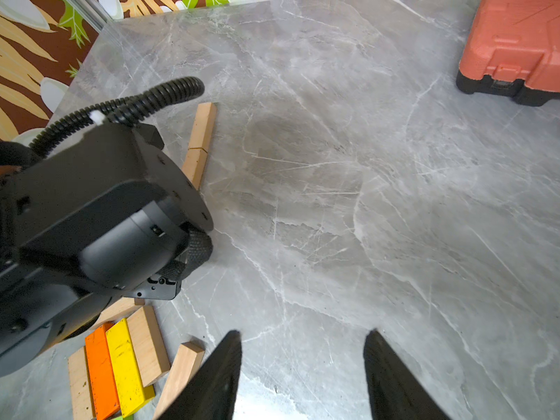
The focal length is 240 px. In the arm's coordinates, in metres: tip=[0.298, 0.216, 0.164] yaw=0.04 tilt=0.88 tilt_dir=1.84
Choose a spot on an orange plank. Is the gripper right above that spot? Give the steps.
Orange plank: at (102, 379)
Spot straight below the gripper: (342, 324)
Offset right in the picture: about -0.269 m
Offset up in the picture: about -0.057 m
Picture right, in the arm's axes = (cos(yaw), sin(yaw)) = (cos(0.04), sin(0.04)) = (0.999, 0.040)
Picture up, in the arm's axes = (-sin(yaw), cos(yaw)) = (-0.040, 0.999)
Move = offset right * picture right + offset up * picture up = -0.269 * (0.999, 0.040) + (-0.057) * (-0.040, 0.999) = (-0.266, -0.068) m
New position = tip + move = (0.298, 0.216) + (-0.266, -0.068) = (0.032, 0.148) m
Length of the move = sqrt((-0.266)^2 + (-0.068)^2) = 0.275 m
Lined up (within 0.02 m)? 0.275 >= 0.02, so no
